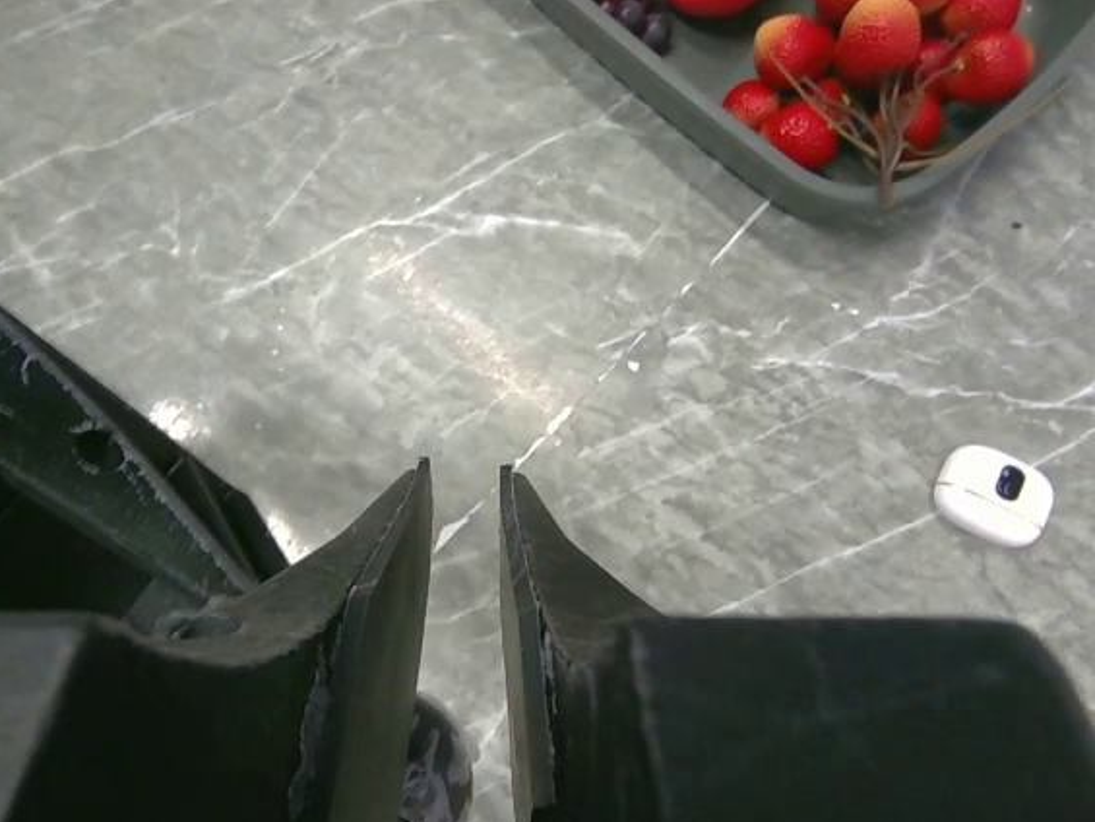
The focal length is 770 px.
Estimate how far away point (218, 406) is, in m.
0.45
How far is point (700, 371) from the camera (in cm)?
43.2
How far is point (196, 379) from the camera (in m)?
0.45
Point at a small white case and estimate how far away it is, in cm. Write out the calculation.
Location: (989, 495)
Edge pixels: (975, 534), (1013, 458)
Size in pixels = √((1013 − 975)² + (534 − 458)²) = 85 px
Actual size ≈ 4.4 cm
Depth = focal length × actual size / size in pixels = 770 × 4.4 / 85 = 39.9 cm
